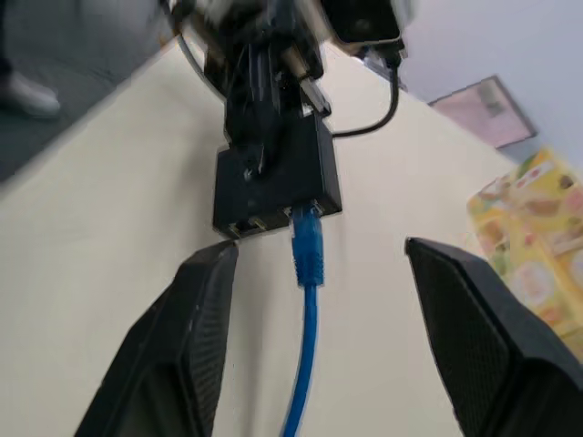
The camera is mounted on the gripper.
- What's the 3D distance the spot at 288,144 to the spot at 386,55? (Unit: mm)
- 97mm.
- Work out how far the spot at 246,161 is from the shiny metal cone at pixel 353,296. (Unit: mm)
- This photo doesn't show any shiny metal cone.
